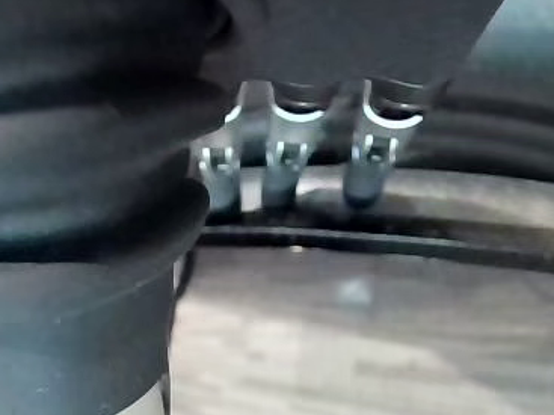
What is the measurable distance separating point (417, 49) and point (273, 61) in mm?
31

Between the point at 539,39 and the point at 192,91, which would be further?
the point at 539,39

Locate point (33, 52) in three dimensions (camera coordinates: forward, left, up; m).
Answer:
(0.045, 0.022, 0.014)

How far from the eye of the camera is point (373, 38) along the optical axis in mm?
79

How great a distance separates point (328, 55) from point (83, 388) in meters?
0.068

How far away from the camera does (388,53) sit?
0.085 meters

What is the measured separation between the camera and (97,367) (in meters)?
0.076

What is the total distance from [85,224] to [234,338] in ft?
0.354

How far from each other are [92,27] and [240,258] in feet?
0.479

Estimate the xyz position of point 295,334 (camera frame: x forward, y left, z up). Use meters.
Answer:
(0.165, -0.007, -0.047)

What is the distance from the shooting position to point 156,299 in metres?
0.092

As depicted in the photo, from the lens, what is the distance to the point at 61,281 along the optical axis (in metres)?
0.071

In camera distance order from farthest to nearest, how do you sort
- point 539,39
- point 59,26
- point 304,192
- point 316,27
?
point 539,39 → point 304,192 → point 316,27 → point 59,26

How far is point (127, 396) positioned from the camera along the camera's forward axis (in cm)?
8.0

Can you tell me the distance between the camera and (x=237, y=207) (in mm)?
145

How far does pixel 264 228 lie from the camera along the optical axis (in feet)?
0.498

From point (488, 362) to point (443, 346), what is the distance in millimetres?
74

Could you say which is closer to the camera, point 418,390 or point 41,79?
point 41,79

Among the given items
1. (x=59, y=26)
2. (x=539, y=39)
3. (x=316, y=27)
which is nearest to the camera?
(x=59, y=26)

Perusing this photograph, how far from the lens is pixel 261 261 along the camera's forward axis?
0.178m

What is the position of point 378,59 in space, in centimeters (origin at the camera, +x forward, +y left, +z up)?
(8.6, -1.8, 2.6)

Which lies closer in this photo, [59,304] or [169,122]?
[169,122]
